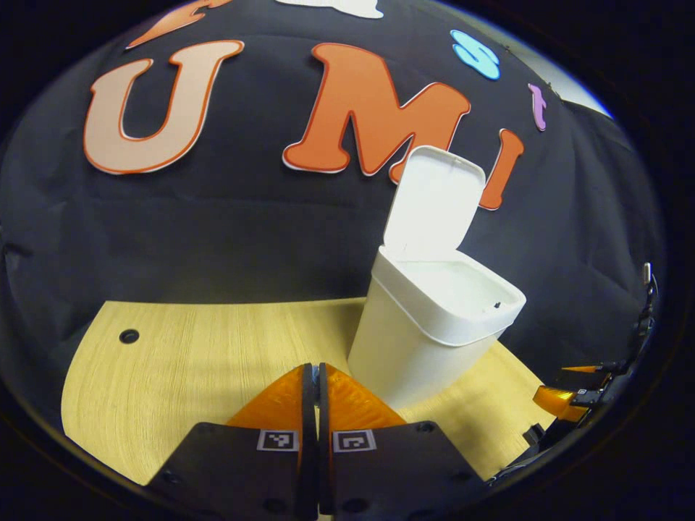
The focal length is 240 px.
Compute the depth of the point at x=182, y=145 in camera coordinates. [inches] 10.6
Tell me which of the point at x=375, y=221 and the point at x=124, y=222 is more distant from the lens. point at x=375, y=221
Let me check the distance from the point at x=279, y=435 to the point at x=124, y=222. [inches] 20.1
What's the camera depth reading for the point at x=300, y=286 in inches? 23.6
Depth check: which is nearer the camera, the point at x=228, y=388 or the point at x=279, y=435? point at x=279, y=435
